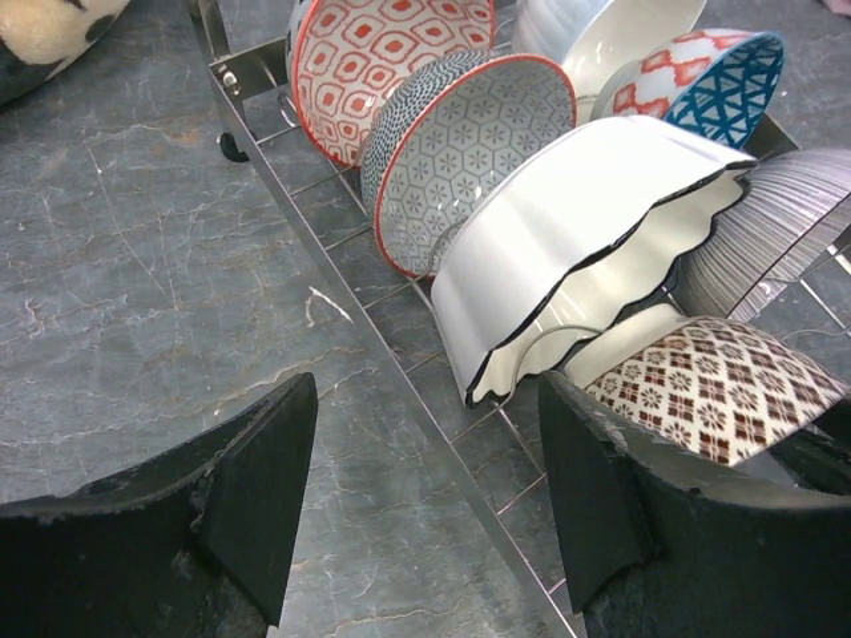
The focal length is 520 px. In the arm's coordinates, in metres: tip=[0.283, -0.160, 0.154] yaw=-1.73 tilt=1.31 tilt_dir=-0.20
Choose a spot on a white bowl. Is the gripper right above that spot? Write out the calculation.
White bowl: pixel (577, 200)
Going straight down, the gripper lands at: (382, 462)
Offset right in the picture: about 0.042 m
Offset up in the picture: about 0.052 m
Picture right, in the arm's axes = (cos(yaw), sin(yaw)) = (cos(-1.73), sin(-1.73)) = (-0.159, -0.987)
Picture up, in the arm's axes = (-sin(yaw), cos(yaw)) = (0.987, -0.159)
Move = offset right * picture right + offset up * picture up = 0.042 * (-0.159, -0.987) + 0.052 * (0.987, -0.159) = (0.045, -0.050) m
Target = tip + move = (0.283, -0.160) + (0.045, -0.050) = (0.328, -0.210) m
Distance to move = sqrt(0.045^2 + (-0.050)^2) = 0.067 m
Lined up (within 0.02 m)? 0.067 >= 0.02, so no
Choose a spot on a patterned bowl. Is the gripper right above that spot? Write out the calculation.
Patterned bowl: pixel (474, 113)
Going straight down, the gripper lands at: (382, 462)
Offset right in the picture: about 0.034 m
Offset up in the picture: about 0.163 m
Picture right, in the arm's axes = (cos(yaw), sin(yaw)) = (cos(-1.73), sin(-1.73)) = (-0.159, -0.987)
Picture up, in the arm's axes = (-sin(yaw), cos(yaw)) = (0.987, -0.159)
Move = offset right * picture right + offset up * picture up = 0.034 * (-0.159, -0.987) + 0.163 * (0.987, -0.159) = (0.155, -0.059) m
Target = tip + move = (0.283, -0.160) + (0.155, -0.059) = (0.438, -0.219) m
Distance to move = sqrt(0.155^2 + (-0.059)^2) = 0.166 m
Lined up (within 0.02 m)? 0.166 >= 0.02, so no
